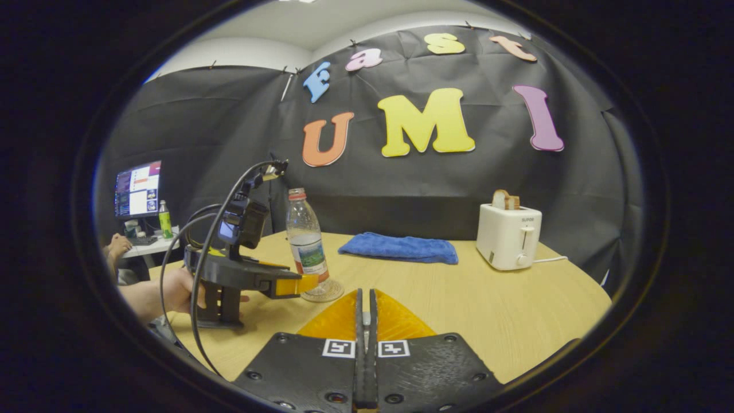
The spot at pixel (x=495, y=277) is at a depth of 32.4cm.
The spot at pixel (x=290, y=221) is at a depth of 26.6cm.
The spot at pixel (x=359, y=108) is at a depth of 75.6cm.
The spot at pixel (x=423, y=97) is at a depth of 59.4cm.
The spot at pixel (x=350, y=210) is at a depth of 79.3cm.
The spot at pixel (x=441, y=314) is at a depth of 24.1cm.
